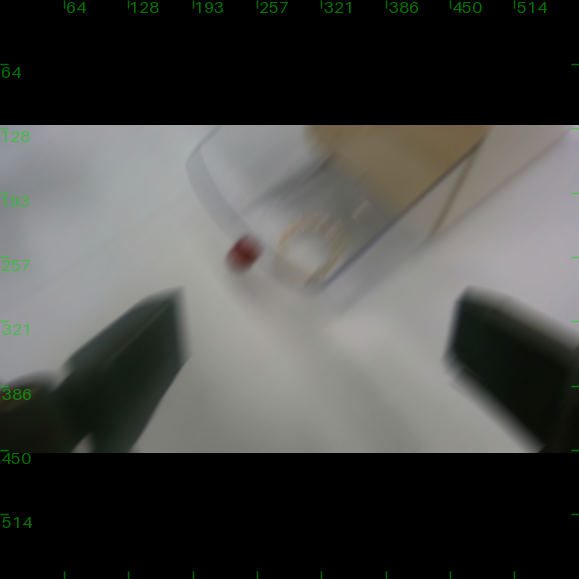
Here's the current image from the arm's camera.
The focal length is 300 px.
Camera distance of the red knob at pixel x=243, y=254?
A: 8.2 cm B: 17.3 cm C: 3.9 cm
B
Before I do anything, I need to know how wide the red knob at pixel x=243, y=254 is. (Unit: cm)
1.6 cm
